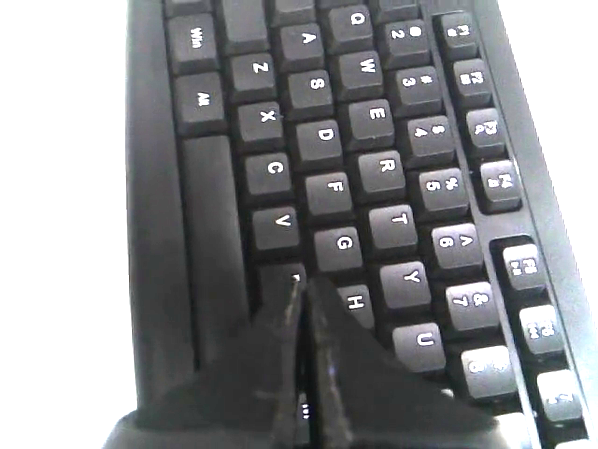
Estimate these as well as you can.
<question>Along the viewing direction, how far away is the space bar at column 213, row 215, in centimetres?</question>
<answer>15.0</answer>
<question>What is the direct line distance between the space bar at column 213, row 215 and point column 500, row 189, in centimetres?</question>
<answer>9.4</answer>
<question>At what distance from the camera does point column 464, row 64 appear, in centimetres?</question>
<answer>16.4</answer>
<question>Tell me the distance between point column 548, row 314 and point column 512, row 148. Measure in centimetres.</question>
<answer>5.5</answer>
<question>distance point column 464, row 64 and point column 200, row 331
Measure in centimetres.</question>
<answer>12.7</answer>
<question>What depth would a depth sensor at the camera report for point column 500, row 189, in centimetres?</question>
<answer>15.1</answer>
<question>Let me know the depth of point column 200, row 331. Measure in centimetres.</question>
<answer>14.2</answer>
